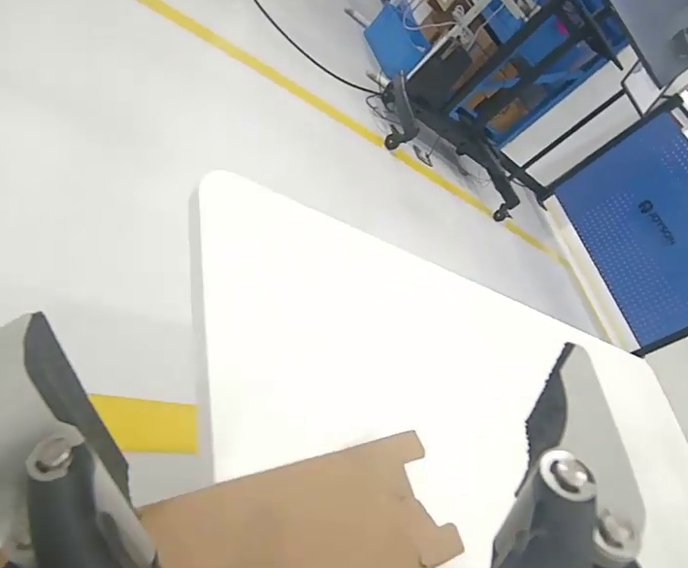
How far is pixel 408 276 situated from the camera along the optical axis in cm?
43.2

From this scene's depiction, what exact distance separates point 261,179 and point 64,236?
672 mm

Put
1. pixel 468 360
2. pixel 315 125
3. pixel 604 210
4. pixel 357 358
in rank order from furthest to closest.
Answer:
1. pixel 604 210
2. pixel 315 125
3. pixel 468 360
4. pixel 357 358

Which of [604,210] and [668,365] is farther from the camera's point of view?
[604,210]

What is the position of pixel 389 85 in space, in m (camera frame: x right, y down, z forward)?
(0.242, -1.054, 2.579)

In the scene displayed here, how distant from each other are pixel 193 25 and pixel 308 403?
1793 millimetres

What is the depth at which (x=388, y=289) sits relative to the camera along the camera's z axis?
0.40 m

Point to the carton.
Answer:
(291, 546)

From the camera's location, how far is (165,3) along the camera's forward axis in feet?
5.35

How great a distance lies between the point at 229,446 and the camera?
0.22 metres

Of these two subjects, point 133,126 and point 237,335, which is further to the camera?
point 133,126

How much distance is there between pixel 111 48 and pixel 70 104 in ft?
1.05

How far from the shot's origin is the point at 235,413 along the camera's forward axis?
0.23 m

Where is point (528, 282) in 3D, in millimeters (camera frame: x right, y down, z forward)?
(1056, -9, 2710)

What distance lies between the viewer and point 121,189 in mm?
1054

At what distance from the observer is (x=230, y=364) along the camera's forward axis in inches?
9.49

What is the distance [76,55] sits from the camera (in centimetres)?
118.7

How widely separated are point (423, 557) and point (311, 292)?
17.6cm
